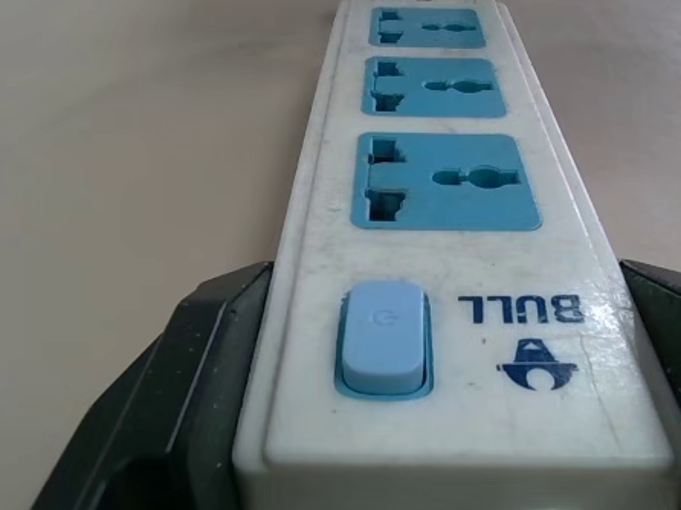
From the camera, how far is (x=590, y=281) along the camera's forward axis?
0.090 m

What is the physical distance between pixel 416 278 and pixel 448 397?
0.022 meters

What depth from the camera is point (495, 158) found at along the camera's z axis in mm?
120

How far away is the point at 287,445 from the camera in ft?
0.235

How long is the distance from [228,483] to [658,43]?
26.5cm

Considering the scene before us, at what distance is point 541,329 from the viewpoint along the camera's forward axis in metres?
0.083

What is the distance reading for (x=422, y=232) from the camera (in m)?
0.102

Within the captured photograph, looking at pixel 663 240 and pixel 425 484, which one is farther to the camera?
pixel 663 240

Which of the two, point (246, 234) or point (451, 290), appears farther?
point (246, 234)

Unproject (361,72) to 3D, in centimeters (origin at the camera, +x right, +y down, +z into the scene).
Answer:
(0.6, -4.8, 15.7)

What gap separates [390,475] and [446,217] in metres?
0.049

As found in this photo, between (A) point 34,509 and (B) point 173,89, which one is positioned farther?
(B) point 173,89

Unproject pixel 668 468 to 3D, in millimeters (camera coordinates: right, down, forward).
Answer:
(38, 25, 67)

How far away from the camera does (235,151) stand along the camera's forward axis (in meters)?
0.197

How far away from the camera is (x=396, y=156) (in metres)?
0.126

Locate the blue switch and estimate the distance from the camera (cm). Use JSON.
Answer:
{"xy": [385, 338], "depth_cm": 8.0}

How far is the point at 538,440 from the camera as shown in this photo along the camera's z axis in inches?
2.77

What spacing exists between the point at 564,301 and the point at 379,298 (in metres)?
0.027
